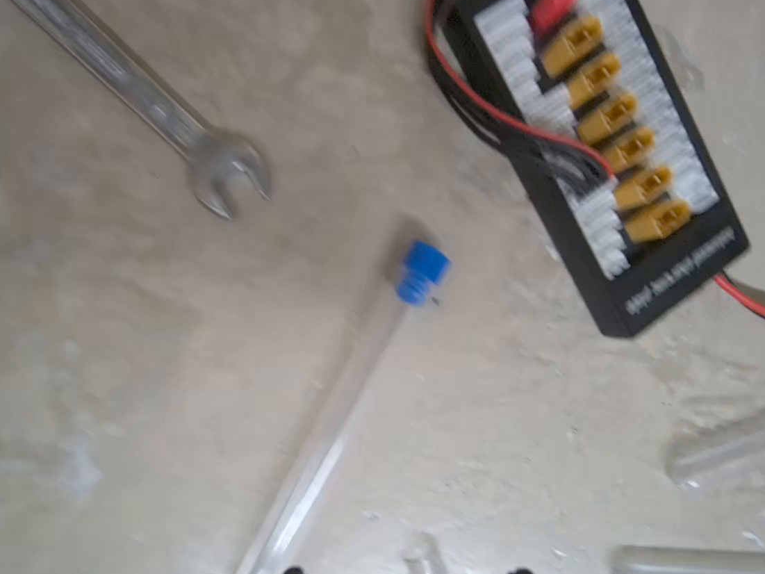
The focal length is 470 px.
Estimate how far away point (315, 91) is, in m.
0.181
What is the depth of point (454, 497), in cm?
20.0
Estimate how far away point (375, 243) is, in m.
0.188
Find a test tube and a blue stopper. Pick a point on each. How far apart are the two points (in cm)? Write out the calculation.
Test tube: at (274, 546), depth ≈ 18.7 cm
Blue stopper: at (426, 263), depth ≈ 18.3 cm
Difference in the image plane ≈ 12.2 cm
Depth difference = 18.7 - 18.3 = 0.4 cm
Distance = √(difference in the image plane² + depth difference²) = √(12.2² + 0.4²) = 12.2 cm
